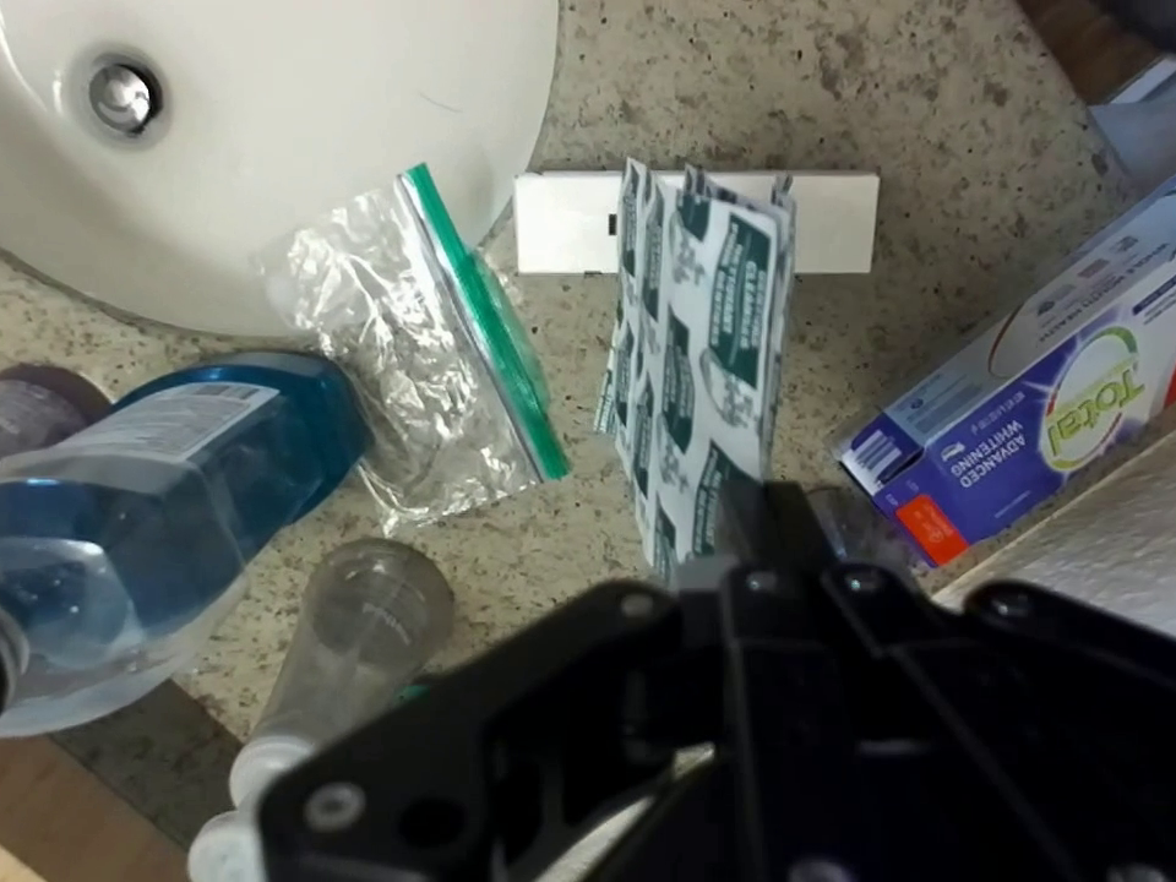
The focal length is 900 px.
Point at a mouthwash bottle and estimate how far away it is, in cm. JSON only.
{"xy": [169, 452], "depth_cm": 30.8}
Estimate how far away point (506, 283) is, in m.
0.435
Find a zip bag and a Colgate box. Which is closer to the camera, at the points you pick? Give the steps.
Zip bag: at (415, 354), depth: about 44.6 cm
Colgate box: at (1103, 344), depth: about 34.7 cm
Depths: 34.7 < 44.6
Answer: Colgate box
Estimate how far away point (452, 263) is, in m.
0.432
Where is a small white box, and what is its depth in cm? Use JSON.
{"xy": [833, 221], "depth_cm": 38.4}
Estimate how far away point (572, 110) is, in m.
0.410
